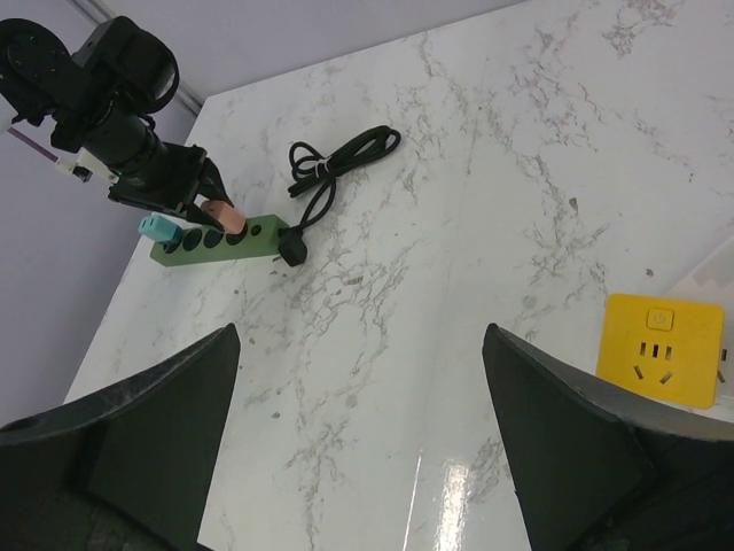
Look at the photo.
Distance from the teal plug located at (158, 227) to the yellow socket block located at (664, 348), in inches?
approximately 24.0 inches

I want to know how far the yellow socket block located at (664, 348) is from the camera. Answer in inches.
approximately 10.1 inches

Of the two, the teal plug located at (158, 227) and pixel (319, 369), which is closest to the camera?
pixel (319, 369)

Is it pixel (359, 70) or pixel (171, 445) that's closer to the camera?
pixel (171, 445)

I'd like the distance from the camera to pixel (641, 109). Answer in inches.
approximately 16.9 inches

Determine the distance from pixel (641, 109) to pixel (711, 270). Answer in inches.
approximately 8.1 inches

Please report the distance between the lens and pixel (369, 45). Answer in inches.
approximately 27.5 inches

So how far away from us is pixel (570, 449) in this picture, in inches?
approximately 3.5 inches

